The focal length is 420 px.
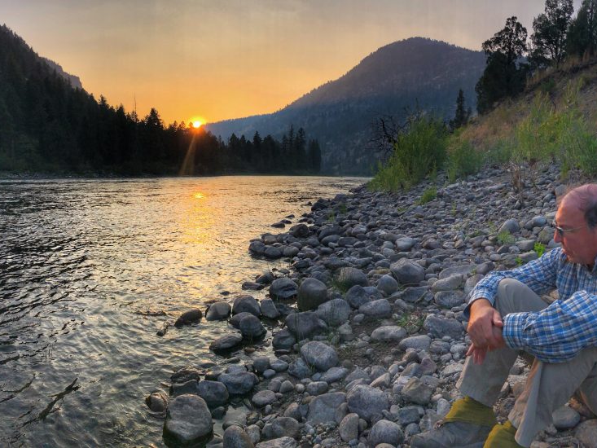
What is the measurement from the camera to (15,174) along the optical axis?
52.9 metres

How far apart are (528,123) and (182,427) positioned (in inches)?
357

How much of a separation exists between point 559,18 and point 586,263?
43.0 metres

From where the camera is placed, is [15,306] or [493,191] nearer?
[15,306]

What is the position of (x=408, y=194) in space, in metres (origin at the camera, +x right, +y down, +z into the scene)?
(3.86, -1.04, 14.52)

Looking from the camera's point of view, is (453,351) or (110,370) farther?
(110,370)

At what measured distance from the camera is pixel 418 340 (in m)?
4.25

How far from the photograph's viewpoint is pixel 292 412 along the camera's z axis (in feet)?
12.2

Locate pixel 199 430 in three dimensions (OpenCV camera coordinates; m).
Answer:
(-0.83, 1.75, 3.67)

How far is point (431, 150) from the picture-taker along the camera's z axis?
15610mm

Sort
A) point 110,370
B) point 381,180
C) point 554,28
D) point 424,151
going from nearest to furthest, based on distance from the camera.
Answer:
point 110,370 < point 424,151 < point 381,180 < point 554,28

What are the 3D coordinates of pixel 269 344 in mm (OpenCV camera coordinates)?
(-355, 1520, 5375)

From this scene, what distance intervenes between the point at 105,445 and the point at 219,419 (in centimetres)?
92

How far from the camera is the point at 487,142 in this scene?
18805 mm

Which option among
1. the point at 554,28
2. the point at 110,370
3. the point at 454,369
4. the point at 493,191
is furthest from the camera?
the point at 554,28

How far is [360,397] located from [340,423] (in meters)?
0.26

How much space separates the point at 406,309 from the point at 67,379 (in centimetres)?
390

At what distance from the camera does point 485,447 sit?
2.34 m

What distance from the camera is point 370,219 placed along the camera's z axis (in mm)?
12226

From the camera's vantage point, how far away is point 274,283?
7.25 meters

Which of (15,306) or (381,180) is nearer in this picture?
(15,306)

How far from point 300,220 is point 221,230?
353 cm

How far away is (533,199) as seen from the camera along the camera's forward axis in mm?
7910
